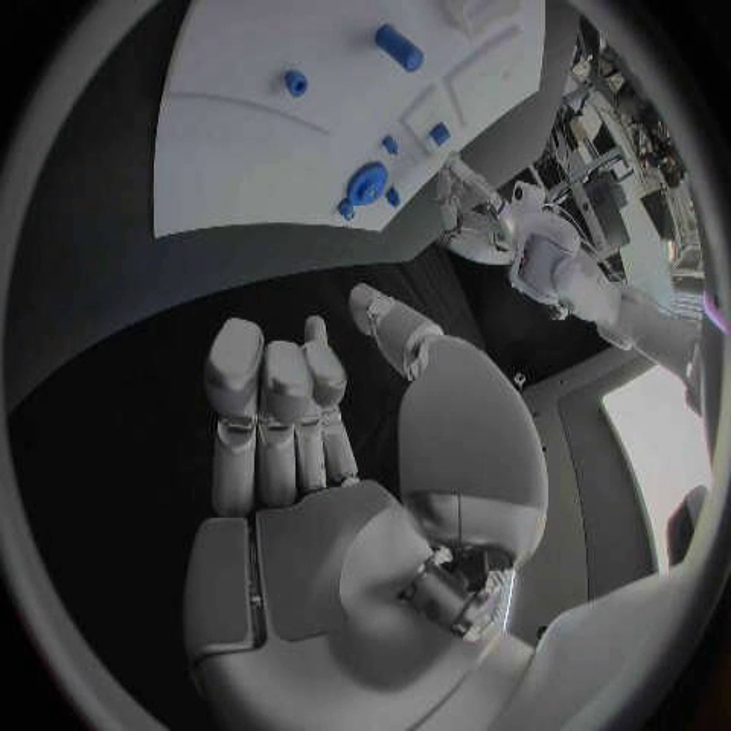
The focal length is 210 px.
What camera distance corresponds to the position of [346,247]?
1.329 ft

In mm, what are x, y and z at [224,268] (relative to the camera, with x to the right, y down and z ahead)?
(-178, -101, 226)

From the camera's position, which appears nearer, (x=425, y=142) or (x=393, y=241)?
(x=425, y=142)

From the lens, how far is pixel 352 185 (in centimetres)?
21.9

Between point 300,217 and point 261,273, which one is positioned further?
point 261,273

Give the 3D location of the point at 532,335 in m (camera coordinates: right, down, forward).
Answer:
(2.993, -0.385, 2.799)

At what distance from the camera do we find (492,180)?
17.11 inches

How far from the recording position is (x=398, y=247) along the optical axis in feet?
1.955

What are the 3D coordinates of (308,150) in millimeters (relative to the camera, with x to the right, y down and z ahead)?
(-48, -162, 151)

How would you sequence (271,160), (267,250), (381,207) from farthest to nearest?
(381,207), (267,250), (271,160)

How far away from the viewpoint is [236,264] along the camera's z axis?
0.776 ft

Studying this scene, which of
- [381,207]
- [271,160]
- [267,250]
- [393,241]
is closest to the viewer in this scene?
[271,160]

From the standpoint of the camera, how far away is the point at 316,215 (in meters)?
0.251

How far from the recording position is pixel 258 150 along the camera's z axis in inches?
4.80

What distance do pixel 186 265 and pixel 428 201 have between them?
47.3cm

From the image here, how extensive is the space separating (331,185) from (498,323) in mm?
3739

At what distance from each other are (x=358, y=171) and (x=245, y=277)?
0.668 feet

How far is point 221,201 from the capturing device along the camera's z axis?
0.464 feet

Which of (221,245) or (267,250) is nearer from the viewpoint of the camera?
(221,245)

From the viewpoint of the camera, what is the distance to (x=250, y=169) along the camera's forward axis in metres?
0.134

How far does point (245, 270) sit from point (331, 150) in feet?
0.590

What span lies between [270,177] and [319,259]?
228mm

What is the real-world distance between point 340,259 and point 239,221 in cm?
28.5
